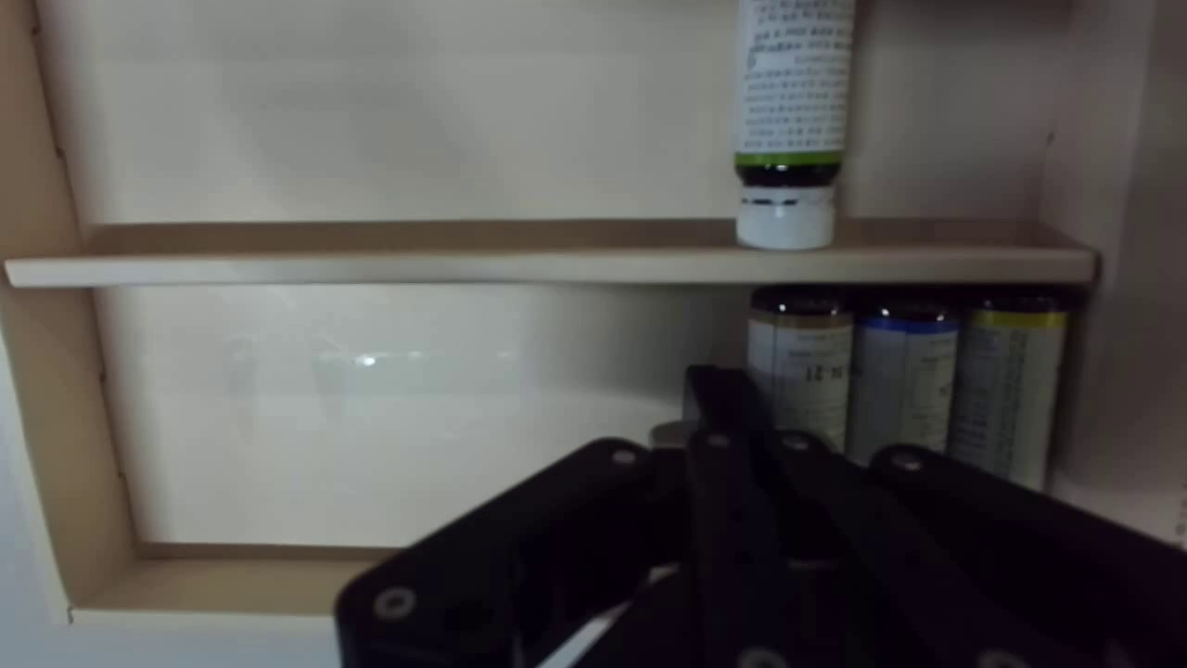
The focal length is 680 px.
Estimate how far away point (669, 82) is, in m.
0.162
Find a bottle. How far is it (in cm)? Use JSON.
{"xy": [793, 31], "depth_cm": 14.1}
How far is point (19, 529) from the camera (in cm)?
20.1
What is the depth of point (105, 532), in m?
0.192
